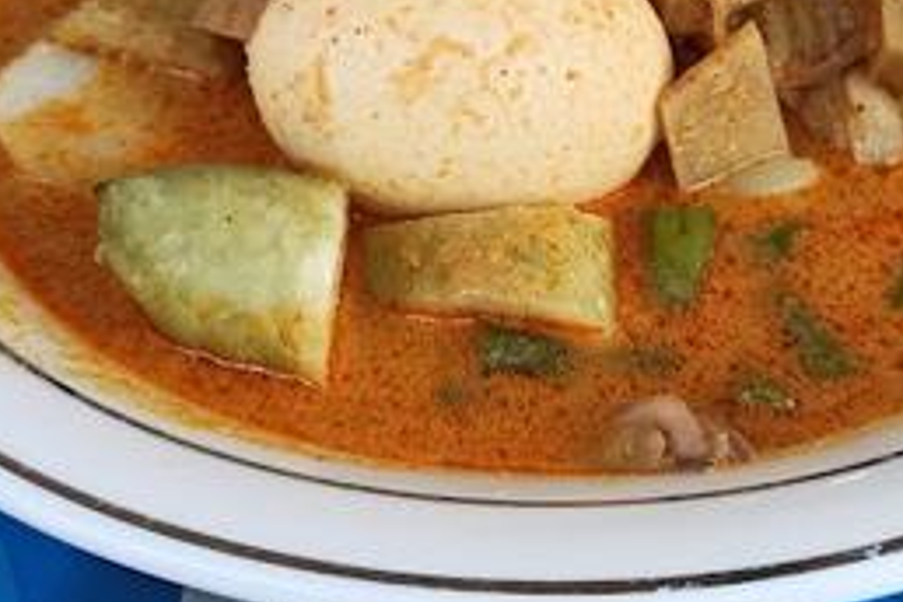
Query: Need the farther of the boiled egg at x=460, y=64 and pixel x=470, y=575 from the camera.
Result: boiled egg at x=460, y=64
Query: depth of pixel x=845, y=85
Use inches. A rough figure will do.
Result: 14
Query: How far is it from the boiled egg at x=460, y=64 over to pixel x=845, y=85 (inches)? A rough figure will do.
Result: 2
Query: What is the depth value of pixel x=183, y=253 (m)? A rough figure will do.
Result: 0.32
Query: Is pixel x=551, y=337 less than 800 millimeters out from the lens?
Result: Yes.
